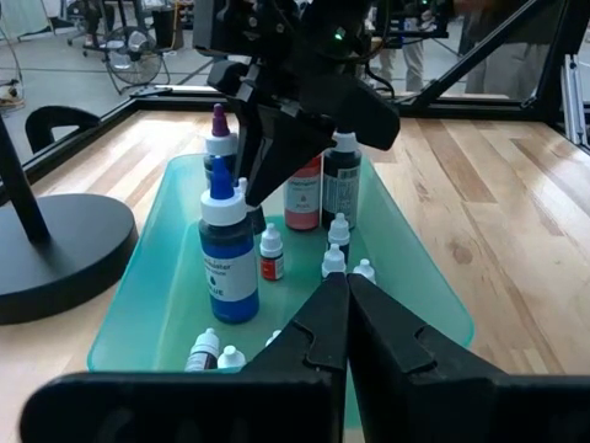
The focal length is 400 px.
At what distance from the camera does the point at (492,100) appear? 71.7 cm
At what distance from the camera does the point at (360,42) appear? 29.1 cm
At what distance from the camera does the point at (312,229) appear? 39.2 cm
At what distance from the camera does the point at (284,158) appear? 29.3 cm
